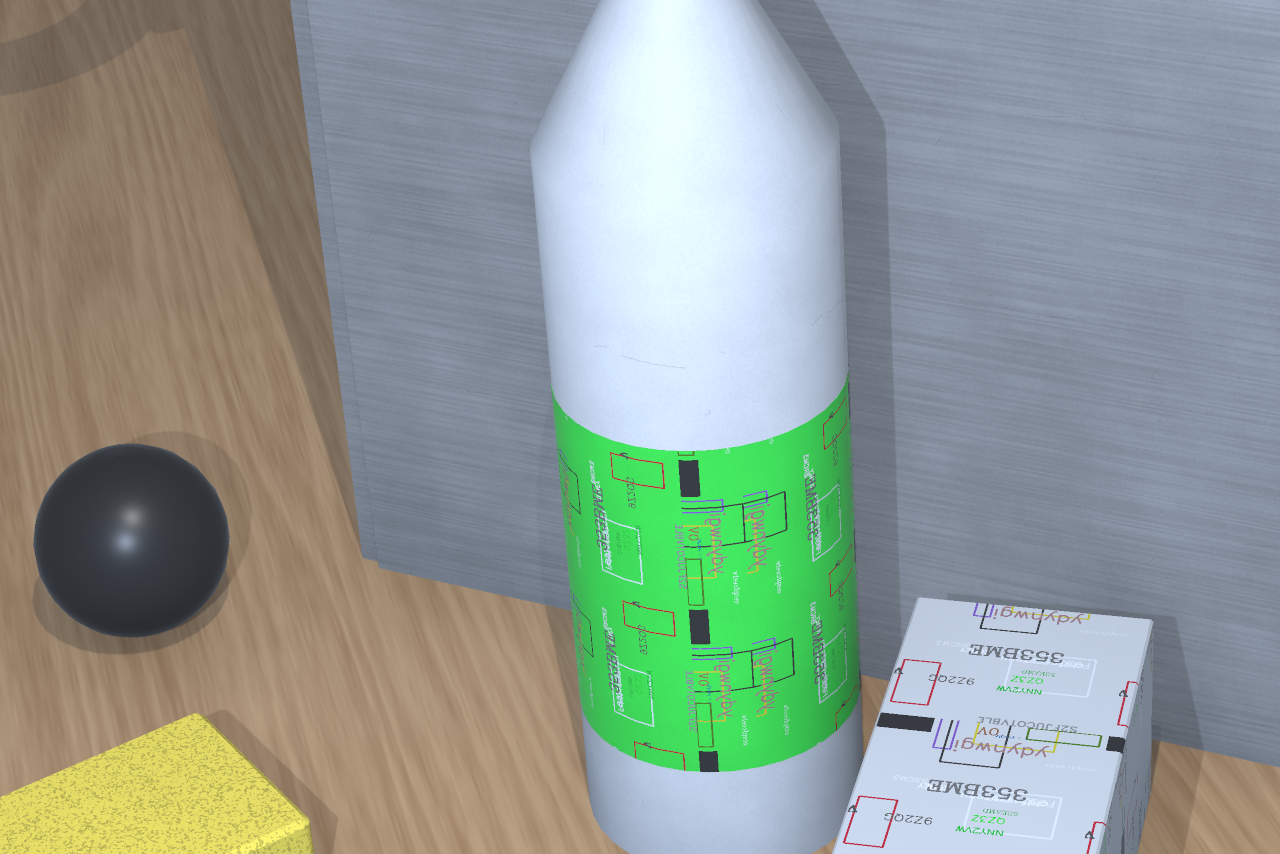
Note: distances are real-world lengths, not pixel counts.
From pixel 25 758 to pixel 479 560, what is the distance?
0.17 m

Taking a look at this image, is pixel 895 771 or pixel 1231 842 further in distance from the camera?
pixel 1231 842

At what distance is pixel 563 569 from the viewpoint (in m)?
1.17

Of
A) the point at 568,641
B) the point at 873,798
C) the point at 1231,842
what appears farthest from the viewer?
the point at 568,641

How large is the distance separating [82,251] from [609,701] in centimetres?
47.6

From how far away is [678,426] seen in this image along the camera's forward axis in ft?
3.18

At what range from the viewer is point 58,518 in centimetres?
115.2

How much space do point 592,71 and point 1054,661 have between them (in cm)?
23.2

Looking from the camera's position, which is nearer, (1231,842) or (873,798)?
(873,798)

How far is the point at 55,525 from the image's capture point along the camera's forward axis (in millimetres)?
1152

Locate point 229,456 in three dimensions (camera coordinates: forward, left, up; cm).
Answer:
(128.3, 15.4, -1.1)

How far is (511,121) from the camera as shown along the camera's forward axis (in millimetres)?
1085

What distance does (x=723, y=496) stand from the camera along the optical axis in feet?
3.22

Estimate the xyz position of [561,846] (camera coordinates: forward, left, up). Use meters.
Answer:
(1.072, 0.025, -0.132)

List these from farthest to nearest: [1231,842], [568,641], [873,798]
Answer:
[568,641], [1231,842], [873,798]

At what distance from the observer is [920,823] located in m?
0.96

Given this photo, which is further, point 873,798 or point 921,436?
point 921,436

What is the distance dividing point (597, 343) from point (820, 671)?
0.13m

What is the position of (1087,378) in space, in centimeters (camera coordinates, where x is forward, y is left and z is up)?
(103.9, -13.6, 1.5)

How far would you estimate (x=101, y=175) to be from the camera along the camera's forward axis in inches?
58.54

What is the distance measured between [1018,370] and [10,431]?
0.44 meters

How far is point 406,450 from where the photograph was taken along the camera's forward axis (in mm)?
1178
